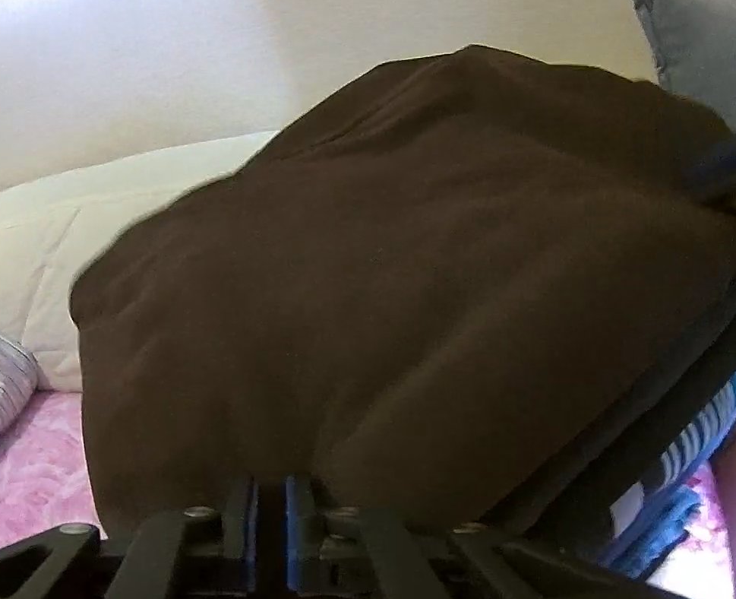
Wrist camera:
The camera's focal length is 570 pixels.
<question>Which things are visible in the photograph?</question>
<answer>Dark brown fabric, blue and striped fabrics, pink patterned cover, cream backrest, grey cushion-like item, striped cushion-like item, gripper.</answer>
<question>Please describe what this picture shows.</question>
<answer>A large piece of dark brown fabric is seen in front of a robotic gripper, with a cream-coloured padded backrest behind it and pink patterned fabric beneath.</answer>
<question>From the camera's point of view, which is nearer: the spot at pixel (641, 315) or the spot at pixel (274, 356)? Use a full sentence.</question>
<answer>The nearer to the camera, of the spot at pixel (641, 315) and the spot at pixel (274, 356), is the spot at pixel (641, 315).</answer>
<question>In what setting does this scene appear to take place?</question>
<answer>The scene appears to be on a cream-coloured sofa or bed with a pink patterned cover.</answer>
<question>Please tell me whether the spot at pixel (351, 318) or the spot at pixel (216, 532) is farther from the camera. Use a full sentence.</question>
<answer>Comparing how far the spot at pixel (351, 318) and the spot at pixel (216, 532) are from the camera, the farther is the spot at pixel (351, 318).</answer>
<question>For this photo, is the pink flowered sheet at (27, 473) or the dark brown garment at (407, 282) closer to the camera? Use a full sentence.</question>
<answer>Measured from the camera, the closer of the pink flowered sheet at (27, 473) and the dark brown garment at (407, 282) is the dark brown garment.</answer>
